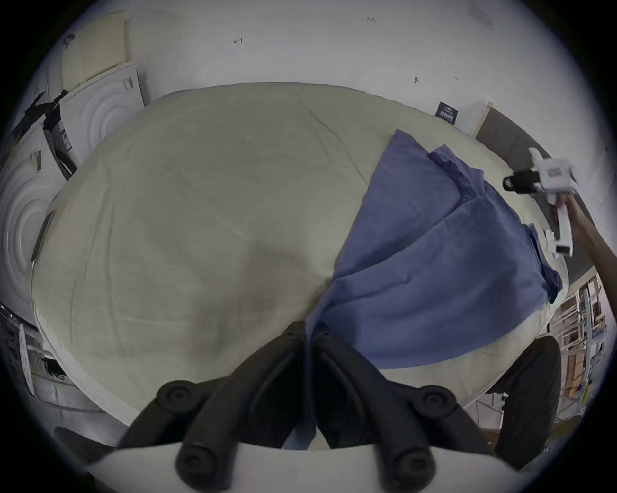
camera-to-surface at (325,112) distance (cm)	36.3
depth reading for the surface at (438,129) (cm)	54.0
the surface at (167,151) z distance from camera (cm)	22.9
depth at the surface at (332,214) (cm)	18.4
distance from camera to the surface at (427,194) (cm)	23.0
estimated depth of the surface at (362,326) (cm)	14.2
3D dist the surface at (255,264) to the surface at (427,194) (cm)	25.4
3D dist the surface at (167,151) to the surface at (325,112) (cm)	35.7
